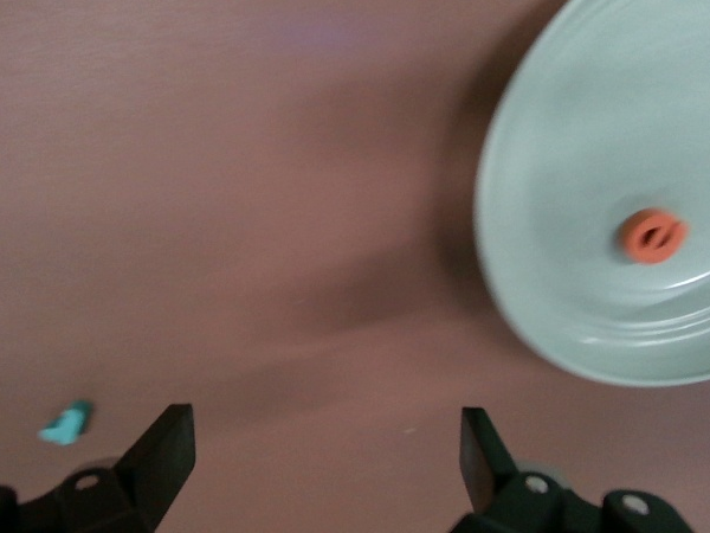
What planar move lines the claw up with the green plate at (548, 120), no forward motion? A rough figure will do. 9 cm to the right and 11 cm up, roughly.
Shift the hand to face the mint-green plate at (548, 178): how much over and up or down? A rough figure will do. Needs 9 cm to the right and 9 cm up to point at the mint-green plate at (548, 178).
How far does the hand have to reach forward to get level with the mint-green plate at (548, 178)? A rough figure will do. Still 5 cm.
depth of the green plate at (548, 120)
A rough figure will do. It's about 19 cm away.
